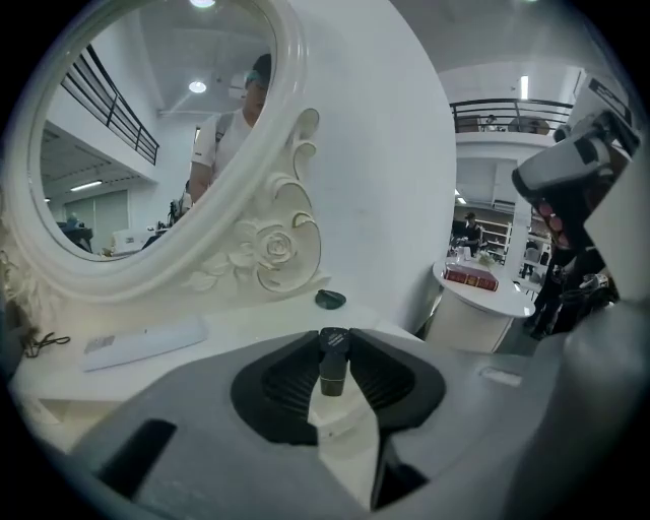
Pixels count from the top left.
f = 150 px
what's the real distance the small dark makeup tube at (331, 366) to the point at (261, 269)
In inches, please. ~6.6 inches
Need depth of the small dark makeup tube at (331, 366) from the camera. In inches, please. ~3.8 inches
checking depth order, the point at (462, 267) or the point at (324, 294) nearer the camera? the point at (324, 294)
What's the depth of the point at (246, 269) in this frame? In inches, please. ~8.2 inches
Under 5 inches from the camera, the point at (368, 321)? Reply YES or NO. NO
What's the range from the camera to the point at (323, 209)? In inches, please. ~12.1 inches
The point at (261, 269) and the point at (409, 217): which is further from the camera? the point at (409, 217)
